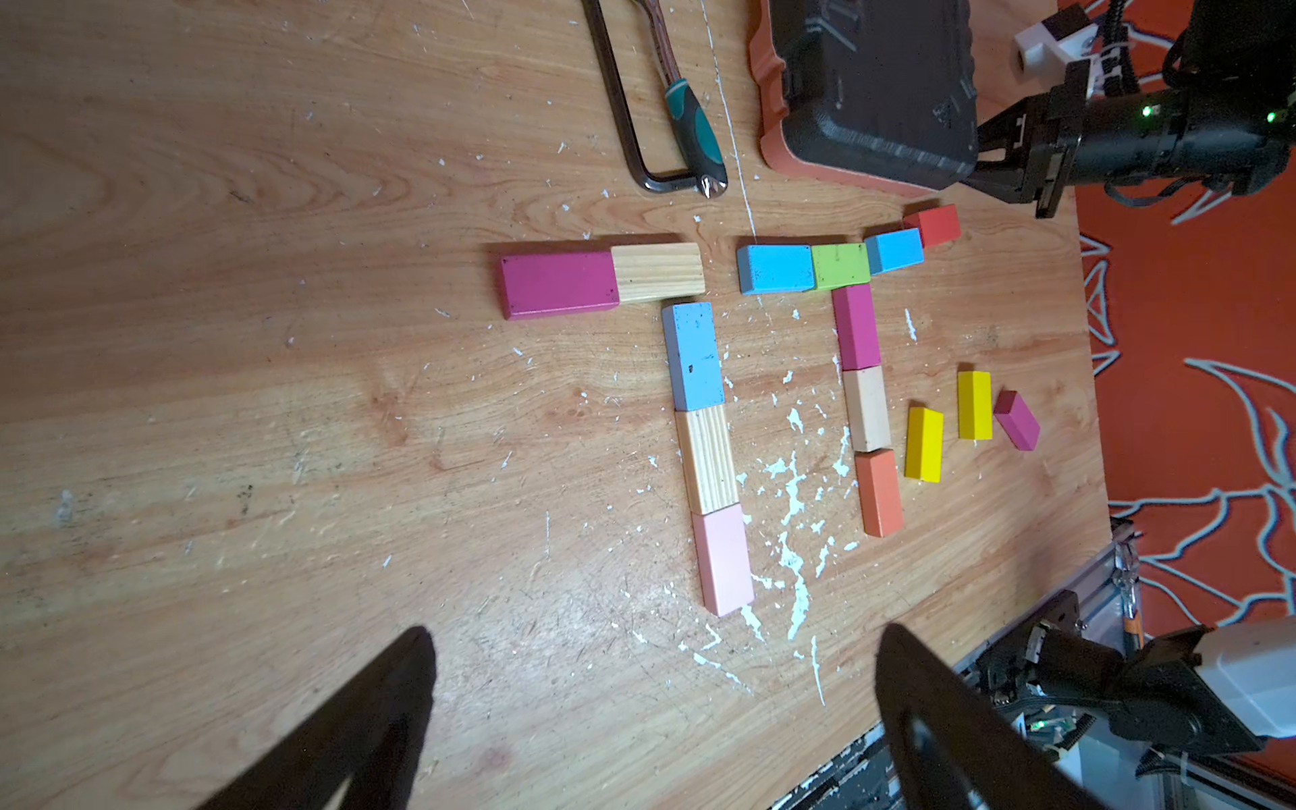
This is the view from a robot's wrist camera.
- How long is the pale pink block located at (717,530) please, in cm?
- 6.1 centimetres
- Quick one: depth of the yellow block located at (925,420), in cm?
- 38.2 centimetres
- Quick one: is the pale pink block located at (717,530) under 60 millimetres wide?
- yes
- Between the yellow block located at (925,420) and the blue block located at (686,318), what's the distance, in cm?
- 24.4 centimetres
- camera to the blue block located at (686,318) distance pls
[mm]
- 272 millimetres
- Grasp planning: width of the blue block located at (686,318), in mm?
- 31 millimetres
